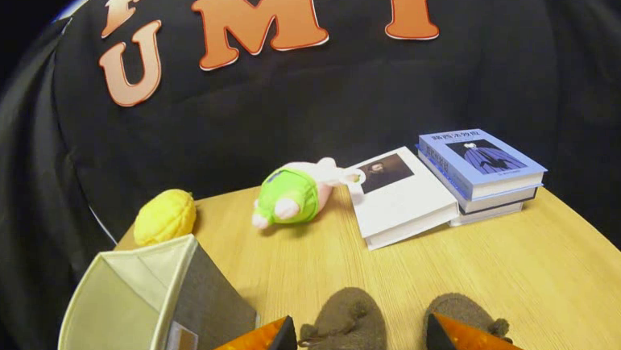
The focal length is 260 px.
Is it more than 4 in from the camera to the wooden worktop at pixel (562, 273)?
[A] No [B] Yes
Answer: B
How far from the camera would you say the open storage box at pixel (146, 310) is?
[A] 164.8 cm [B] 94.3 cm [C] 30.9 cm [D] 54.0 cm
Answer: C
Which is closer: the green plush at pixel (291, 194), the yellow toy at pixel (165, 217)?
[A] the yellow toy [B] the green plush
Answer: B
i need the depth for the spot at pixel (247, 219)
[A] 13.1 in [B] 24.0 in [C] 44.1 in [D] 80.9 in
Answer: B
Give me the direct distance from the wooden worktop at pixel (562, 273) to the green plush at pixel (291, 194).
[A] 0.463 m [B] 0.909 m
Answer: A
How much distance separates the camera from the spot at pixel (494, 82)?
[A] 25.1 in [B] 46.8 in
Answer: A
